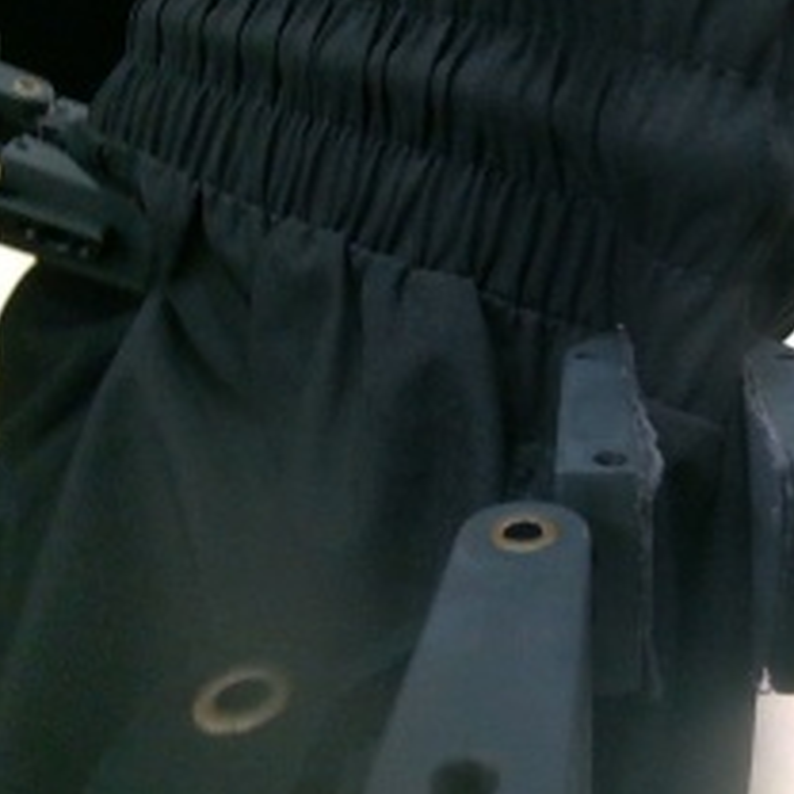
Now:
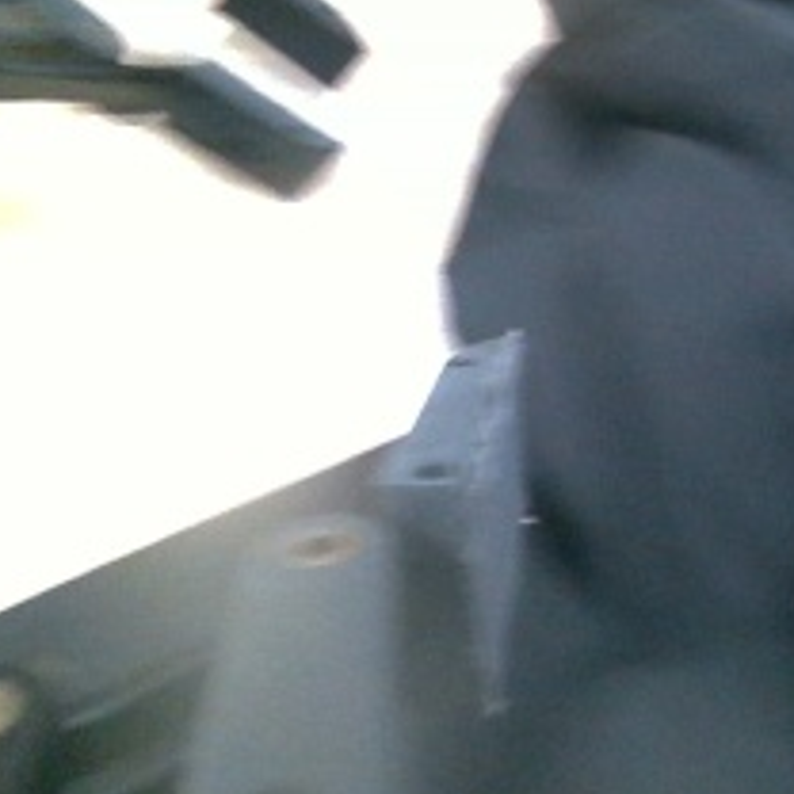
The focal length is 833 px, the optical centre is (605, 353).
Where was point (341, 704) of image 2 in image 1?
on the gripper
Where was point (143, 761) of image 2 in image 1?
on the gripper
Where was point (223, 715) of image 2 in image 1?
on the gripper
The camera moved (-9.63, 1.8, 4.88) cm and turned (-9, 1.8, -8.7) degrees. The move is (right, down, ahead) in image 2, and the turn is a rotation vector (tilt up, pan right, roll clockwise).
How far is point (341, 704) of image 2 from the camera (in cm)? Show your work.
Same point in image 1: it moves with the camera, so can't triangulate
Estimated depth ≈ 5.1 cm
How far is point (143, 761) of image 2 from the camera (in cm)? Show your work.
Same point in image 1: it moves with the camera, so can't triangulate
Estimated depth ≈ 5.5 cm
